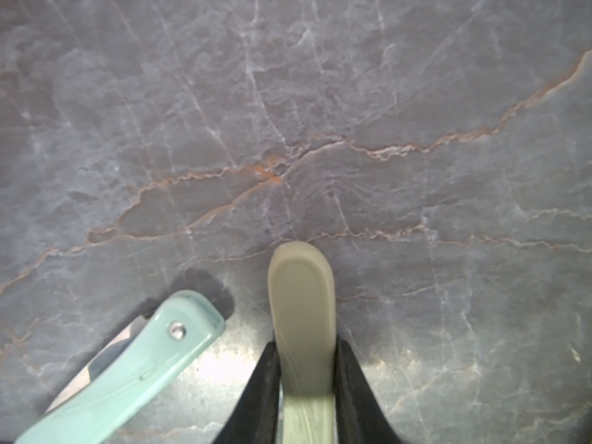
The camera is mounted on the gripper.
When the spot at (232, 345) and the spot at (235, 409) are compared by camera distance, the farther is the spot at (232, 345).
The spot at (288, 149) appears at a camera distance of 0.08 meters.
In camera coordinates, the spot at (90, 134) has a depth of 0.08 meters.
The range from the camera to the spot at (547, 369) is 0.09 meters.
